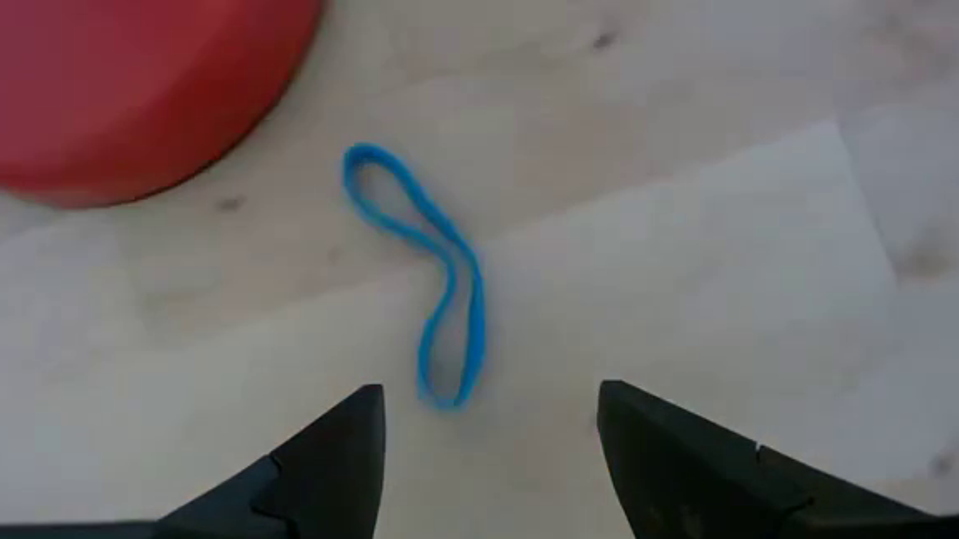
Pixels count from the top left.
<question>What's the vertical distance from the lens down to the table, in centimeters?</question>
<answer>approx. 14.3cm</answer>
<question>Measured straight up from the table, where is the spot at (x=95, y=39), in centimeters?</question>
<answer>approx. 2.5cm</answer>
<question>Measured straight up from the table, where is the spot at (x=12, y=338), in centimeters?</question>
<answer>approx. 0.0cm</answer>
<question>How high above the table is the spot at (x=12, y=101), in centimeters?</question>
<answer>approx. 2.5cm</answer>
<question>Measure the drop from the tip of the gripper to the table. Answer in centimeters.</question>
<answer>approx. 3.3cm</answer>
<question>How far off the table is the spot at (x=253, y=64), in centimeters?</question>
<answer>approx. 1.5cm</answer>
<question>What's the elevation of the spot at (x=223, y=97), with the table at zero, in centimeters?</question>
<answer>approx. 1.5cm</answer>
